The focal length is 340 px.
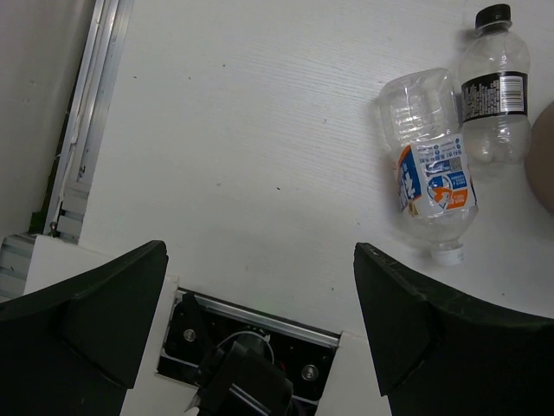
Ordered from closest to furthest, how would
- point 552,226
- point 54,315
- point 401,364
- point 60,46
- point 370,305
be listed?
point 54,315 < point 401,364 < point 370,305 < point 552,226 < point 60,46

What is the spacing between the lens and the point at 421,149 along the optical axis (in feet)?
1.06

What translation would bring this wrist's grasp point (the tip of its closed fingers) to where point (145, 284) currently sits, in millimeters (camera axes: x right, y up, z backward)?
(-42, -11, 21)

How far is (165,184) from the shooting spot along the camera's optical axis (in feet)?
1.35

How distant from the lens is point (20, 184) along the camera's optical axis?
0.42 meters

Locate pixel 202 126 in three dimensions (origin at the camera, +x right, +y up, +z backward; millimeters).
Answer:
(-81, 99, -402)

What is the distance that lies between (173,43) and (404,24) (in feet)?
0.87

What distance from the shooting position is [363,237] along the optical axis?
1.299 feet

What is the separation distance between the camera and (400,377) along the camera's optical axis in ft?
0.32

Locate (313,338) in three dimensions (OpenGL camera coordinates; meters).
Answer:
(0.052, -0.152, -0.406)

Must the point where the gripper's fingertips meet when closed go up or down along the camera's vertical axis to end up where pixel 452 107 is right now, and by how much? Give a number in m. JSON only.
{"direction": "up", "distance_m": 0.117}

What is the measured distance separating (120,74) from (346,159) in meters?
0.29

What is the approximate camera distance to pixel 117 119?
16.14 inches

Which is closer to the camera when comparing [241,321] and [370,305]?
[370,305]

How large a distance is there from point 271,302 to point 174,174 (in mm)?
193

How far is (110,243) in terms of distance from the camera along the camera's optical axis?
42.3cm

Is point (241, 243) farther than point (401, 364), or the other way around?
point (241, 243)

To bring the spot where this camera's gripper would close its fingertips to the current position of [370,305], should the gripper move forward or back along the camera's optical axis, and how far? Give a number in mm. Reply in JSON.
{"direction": "back", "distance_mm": 25}

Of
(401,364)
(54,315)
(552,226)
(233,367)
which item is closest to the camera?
(54,315)

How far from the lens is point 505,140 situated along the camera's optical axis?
0.33 metres

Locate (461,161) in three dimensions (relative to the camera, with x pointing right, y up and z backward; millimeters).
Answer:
(182, 47, -321)

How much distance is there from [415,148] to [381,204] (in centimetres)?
8.5

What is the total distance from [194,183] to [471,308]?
0.36m

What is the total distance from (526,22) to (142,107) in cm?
44.1

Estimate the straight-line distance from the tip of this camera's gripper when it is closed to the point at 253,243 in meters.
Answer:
0.26

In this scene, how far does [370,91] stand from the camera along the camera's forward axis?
1.257 feet

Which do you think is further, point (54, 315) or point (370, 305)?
point (370, 305)
